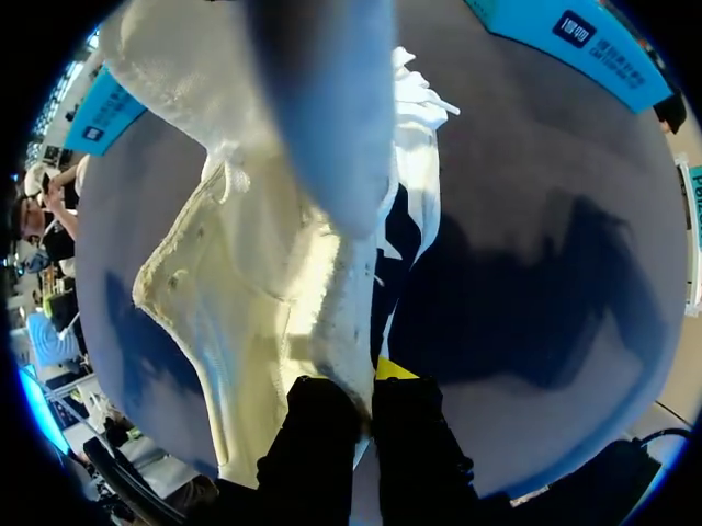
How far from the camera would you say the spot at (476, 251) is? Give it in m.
0.149 m
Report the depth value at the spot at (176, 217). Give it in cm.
17.0 cm
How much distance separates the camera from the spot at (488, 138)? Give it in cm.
14.2 cm
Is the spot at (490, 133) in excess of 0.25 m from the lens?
No
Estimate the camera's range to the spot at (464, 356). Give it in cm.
15.4 cm
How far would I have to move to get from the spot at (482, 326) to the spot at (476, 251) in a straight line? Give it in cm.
5.5 cm
